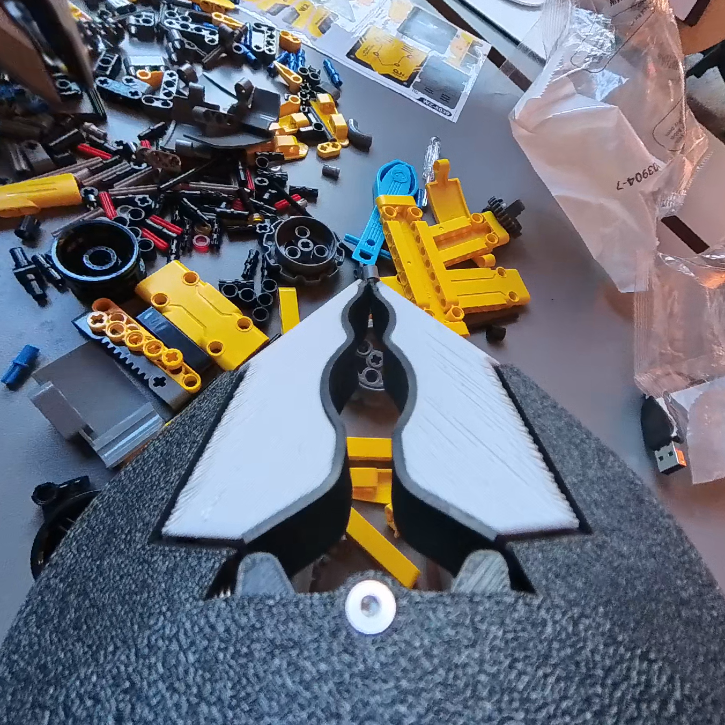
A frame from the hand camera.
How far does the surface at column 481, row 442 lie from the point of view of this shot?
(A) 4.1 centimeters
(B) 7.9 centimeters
(B)
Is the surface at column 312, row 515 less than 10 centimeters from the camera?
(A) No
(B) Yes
(B)
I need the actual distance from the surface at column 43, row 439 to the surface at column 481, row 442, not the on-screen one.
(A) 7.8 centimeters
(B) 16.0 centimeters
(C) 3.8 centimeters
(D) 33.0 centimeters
(B)
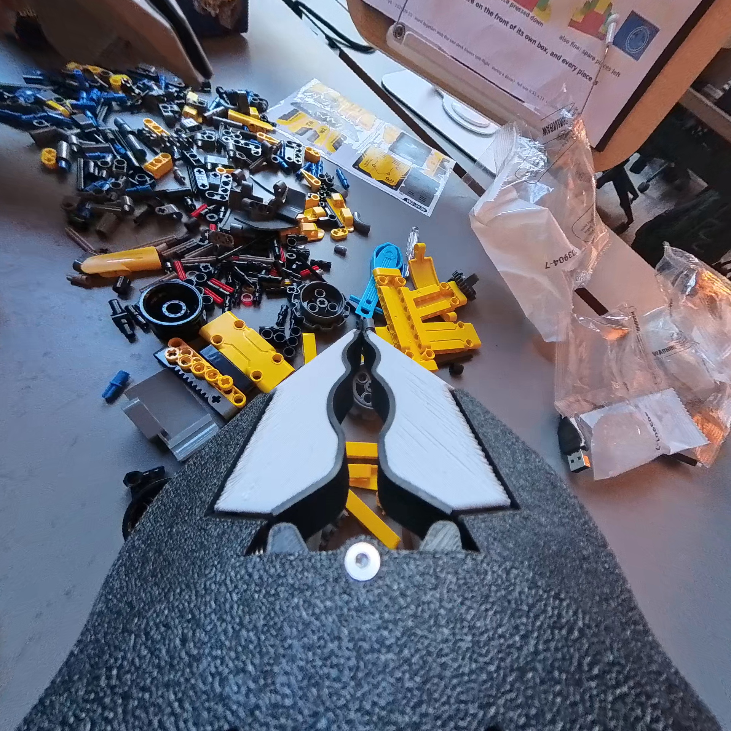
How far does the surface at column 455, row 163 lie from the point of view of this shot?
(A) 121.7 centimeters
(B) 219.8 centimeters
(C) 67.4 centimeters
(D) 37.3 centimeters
(D)
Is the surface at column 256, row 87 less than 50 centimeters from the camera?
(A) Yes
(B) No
(A)
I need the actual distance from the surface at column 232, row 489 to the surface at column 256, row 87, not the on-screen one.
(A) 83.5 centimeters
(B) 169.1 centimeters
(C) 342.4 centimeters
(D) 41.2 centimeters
(D)
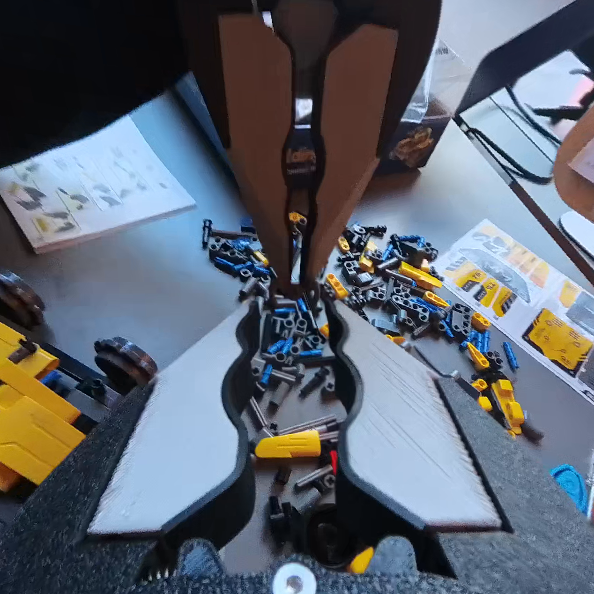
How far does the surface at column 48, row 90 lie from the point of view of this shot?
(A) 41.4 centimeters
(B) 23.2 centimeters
(B)
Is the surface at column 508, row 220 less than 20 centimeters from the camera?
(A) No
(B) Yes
(A)
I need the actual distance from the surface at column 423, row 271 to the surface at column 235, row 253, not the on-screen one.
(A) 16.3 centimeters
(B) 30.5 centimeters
(A)
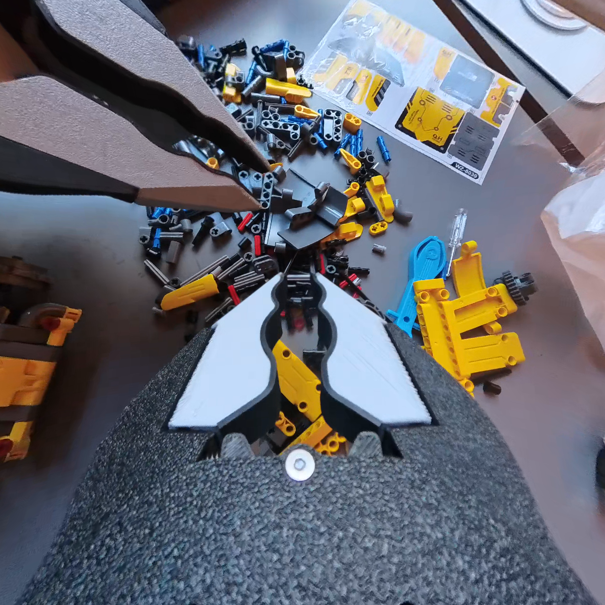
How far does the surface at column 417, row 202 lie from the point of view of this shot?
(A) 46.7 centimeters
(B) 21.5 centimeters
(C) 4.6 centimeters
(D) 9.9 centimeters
(B)
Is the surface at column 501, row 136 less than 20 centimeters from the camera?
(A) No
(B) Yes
(A)
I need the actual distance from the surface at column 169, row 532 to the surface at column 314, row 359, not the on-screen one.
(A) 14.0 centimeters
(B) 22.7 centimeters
(A)
